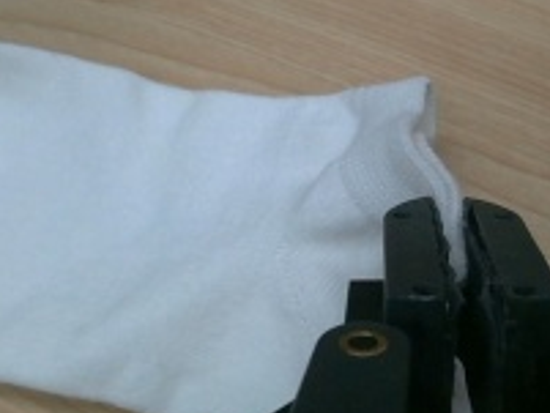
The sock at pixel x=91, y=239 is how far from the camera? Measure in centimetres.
13.0cm

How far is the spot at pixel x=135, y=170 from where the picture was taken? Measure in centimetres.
14.1cm

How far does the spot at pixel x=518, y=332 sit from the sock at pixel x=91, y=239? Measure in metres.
0.090m

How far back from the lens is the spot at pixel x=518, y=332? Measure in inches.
2.7in

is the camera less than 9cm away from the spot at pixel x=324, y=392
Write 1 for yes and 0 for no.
1

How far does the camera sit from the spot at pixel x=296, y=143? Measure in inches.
5.3in

